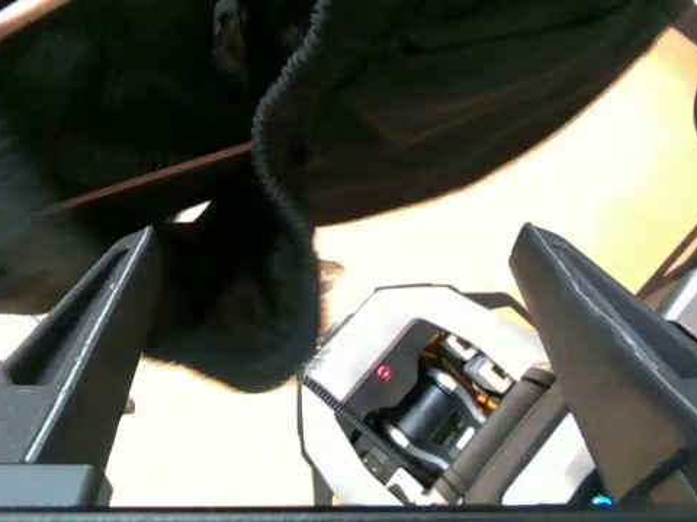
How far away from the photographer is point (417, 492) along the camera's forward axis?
0.936 metres

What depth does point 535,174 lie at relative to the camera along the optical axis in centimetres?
129.6

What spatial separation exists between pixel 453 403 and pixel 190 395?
611 millimetres

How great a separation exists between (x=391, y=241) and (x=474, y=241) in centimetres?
21.6

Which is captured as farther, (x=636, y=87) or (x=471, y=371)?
(x=636, y=87)

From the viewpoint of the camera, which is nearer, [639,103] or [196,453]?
[196,453]

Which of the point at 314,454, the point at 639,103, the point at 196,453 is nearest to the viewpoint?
the point at 314,454

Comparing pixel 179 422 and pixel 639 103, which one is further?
pixel 639 103

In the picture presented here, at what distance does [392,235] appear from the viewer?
1.227 metres

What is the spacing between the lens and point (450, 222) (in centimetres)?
125.1

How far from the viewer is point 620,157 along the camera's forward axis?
1330mm

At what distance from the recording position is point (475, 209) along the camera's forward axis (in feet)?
4.148

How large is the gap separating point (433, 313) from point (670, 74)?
1.038 metres

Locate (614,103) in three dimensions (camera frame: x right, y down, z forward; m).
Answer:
(0.725, -0.432, 1.351)

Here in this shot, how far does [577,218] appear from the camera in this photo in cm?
129.4

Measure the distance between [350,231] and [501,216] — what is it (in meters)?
0.399

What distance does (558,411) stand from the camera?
0.361m

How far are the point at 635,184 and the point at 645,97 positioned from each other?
0.828ft

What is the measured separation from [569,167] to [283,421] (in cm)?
99.5

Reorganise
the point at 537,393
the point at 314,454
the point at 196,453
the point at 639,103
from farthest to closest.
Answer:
the point at 639,103
the point at 196,453
the point at 314,454
the point at 537,393

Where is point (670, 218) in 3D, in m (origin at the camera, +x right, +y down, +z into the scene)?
(0.850, -0.114, 1.324)

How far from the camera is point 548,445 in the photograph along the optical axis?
0.344 m

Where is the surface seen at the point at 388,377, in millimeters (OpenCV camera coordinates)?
(77, 229, 938)
